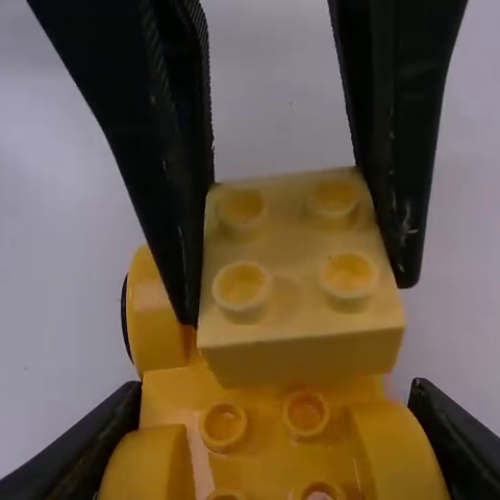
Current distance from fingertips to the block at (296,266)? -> about 4.0 centimeters
